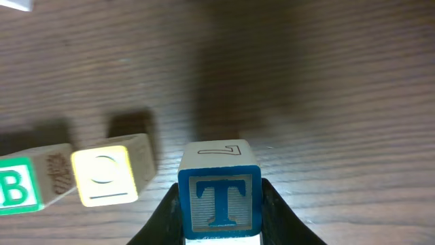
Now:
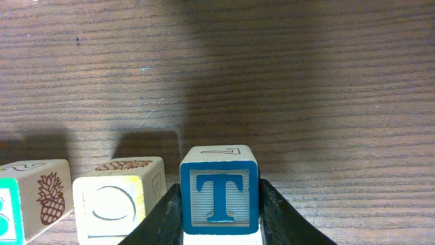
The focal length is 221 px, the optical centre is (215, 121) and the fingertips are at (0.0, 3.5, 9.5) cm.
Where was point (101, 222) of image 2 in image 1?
[98, 185]
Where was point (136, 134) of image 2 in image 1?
[124, 116]
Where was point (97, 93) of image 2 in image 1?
[87, 85]
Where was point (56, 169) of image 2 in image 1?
[60, 150]
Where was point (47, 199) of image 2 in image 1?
[57, 174]
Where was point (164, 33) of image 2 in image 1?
[137, 27]
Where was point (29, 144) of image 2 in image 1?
[38, 134]
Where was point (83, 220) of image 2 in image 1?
[84, 185]
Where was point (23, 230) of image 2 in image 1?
[40, 197]
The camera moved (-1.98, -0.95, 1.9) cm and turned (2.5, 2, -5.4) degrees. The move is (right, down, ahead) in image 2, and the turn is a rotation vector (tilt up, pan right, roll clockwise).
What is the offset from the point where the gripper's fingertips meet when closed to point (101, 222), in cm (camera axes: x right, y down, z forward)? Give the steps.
Match in image 1: (98, 185)
Lens distortion: small
Without the rotation = (98, 185) rotated by (-2.5, -2, 5.4) degrees = (80, 185)
Disparity in y = 185 - 222 = -37 px
Pixels from centre = 185 - 121 = 64 px
Depth = (focal length * move down - pixels from centre * move ahead) / disparity = (221 * (-0.95) - 64 * 1.9) / (-37) = (-209.95 - 121.6) / (-37) = -331.55 / (-37) = 9.0 cm
Right of the camera = (x - centre x) * depth / focal length = (101 - 215) * 9.0 / 221 = -4.6 cm
Down from the camera = (y - centre y) * depth / focal length = (222 - 121) * 9.0 / 221 = 4.1 cm
From the fingertips = (right, down, depth) - fingertips = (-4.6, 4.1, 9.0) - (0.0, 3.5, 9.5) = (-4.6, 0.6, -0.5) cm
Would closing now pinch that exact spot? maybe
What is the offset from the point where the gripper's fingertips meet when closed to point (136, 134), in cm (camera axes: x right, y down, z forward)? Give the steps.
Match in image 1: (124, 116)
Lens distortion: small
Without the rotation = (124, 116) rotated by (-2.5, -2, 5.4) degrees = (115, 117)
Disparity in x = 115 - 136 = -21 px
Pixels from centre = 115 - 215 = -100 px
Depth = (focal length * move right - pixels from centre * move ahead) / disparity = (221 * (-1.98) - (-100) * 1.9) / (-21) = (-437.58 - (-190)) / (-21) = -247.58 / (-21) = 11.8 cm
Right of the camera = (x - centre x) * depth / focal length = (136 - 215) * 11.8 / 221 = -4.2 cm
Down from the camera = (y - centre y) * depth / focal length = (134 - 121) * 11.8 / 221 = 0.7 cm
From the fingertips = (right, down, depth) - fingertips = (-4.2, 0.7, 11.8) - (0.0, 3.5, 9.5) = (-4.2, -2.8, 2.3) cm
Would closing now pinch that exact spot? no
